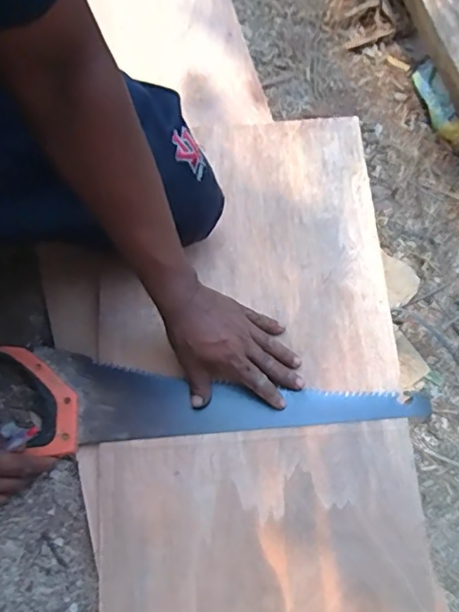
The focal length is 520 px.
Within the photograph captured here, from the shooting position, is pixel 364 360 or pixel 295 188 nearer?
pixel 364 360

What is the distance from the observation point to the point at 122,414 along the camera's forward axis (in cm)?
56.7

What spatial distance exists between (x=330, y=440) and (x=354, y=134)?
0.41 metres

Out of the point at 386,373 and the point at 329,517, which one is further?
the point at 386,373

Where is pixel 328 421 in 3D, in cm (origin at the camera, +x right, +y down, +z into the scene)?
(10.9, 12.8, 55.4)

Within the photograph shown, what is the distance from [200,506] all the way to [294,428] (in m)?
0.13

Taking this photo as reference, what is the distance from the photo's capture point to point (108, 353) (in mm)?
605

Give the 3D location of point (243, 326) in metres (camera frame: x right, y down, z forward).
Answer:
(0.015, 0.025, 0.550)

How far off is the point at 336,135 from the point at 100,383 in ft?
1.45

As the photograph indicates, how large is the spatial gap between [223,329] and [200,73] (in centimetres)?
42.5

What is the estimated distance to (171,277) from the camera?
49.0 centimetres

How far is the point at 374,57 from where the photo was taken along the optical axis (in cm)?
90.3

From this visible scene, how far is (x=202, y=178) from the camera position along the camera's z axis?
0.58 meters

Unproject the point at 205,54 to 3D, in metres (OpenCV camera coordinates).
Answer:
(-0.033, -0.346, 0.797)

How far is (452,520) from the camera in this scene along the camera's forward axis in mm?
576

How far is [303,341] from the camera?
596 mm

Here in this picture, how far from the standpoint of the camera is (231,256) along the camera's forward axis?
2.097ft

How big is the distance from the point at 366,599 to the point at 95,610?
282 millimetres

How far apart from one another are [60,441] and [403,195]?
1.912 ft

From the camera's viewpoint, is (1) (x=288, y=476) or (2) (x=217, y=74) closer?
(1) (x=288, y=476)

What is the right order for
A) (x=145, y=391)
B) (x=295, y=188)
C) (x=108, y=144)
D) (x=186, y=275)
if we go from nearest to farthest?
1. (x=108, y=144)
2. (x=186, y=275)
3. (x=145, y=391)
4. (x=295, y=188)

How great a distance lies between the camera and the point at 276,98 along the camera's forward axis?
844 mm

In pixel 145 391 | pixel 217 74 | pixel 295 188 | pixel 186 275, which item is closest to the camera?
pixel 186 275
